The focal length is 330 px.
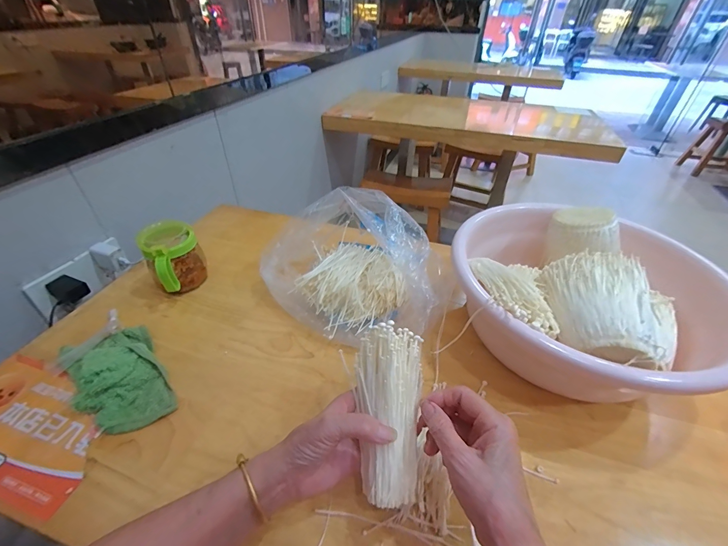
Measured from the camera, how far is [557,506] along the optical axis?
1.082ft

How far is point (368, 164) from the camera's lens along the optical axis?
8.124ft

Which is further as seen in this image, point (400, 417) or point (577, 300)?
point (577, 300)

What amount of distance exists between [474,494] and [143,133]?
839 millimetres

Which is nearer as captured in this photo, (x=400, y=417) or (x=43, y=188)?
(x=400, y=417)

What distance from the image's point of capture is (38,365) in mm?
436

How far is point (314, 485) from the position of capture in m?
0.292

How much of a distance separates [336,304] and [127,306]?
1.101 ft

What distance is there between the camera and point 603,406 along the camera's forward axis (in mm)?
415

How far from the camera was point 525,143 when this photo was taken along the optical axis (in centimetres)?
137.8

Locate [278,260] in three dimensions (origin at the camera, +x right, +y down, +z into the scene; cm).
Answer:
(-14.5, -2.1, 55.3)

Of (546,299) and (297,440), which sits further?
(546,299)

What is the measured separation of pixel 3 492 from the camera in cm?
32.7

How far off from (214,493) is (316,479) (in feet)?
0.282

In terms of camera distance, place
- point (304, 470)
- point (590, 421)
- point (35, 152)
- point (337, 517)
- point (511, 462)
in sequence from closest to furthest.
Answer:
point (511, 462) → point (304, 470) → point (337, 517) → point (590, 421) → point (35, 152)

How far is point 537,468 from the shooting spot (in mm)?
355

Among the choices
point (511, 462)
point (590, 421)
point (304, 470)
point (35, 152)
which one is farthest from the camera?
point (35, 152)

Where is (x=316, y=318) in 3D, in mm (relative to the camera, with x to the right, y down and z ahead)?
(-71, 69, 496)

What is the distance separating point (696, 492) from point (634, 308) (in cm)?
21.5

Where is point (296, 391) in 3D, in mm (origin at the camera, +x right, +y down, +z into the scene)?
(-86, 152, 418)

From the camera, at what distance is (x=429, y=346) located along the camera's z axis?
451 millimetres

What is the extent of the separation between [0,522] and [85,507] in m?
0.398

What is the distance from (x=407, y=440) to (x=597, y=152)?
1.503 m
